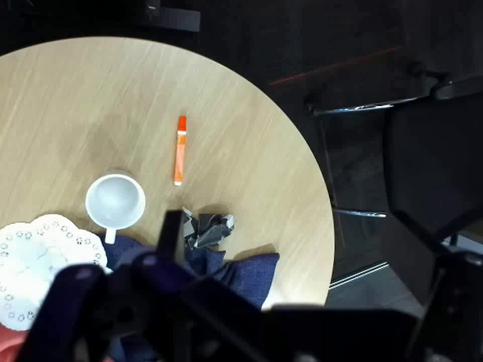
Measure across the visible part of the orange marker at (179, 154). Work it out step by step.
Actual size ≈ 13.3 cm
Edge pixels: (177, 185), (183, 115)
Size in the image = √((183 − 177)² + (185 − 115)²) = 70 px
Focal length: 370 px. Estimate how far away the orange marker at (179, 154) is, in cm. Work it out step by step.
Distance from the camera = focal length × actual size ÷ size in the image = 370 × 13.3 ÷ 70 = 70.3 cm
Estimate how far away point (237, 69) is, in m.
1.527
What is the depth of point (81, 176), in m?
0.671
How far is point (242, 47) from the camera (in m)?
1.512
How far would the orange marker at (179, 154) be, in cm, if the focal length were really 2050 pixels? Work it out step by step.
Distance from the camera = focal length × actual size ÷ size in the image = 2050 × 13.3 ÷ 70 = 389.5 cm
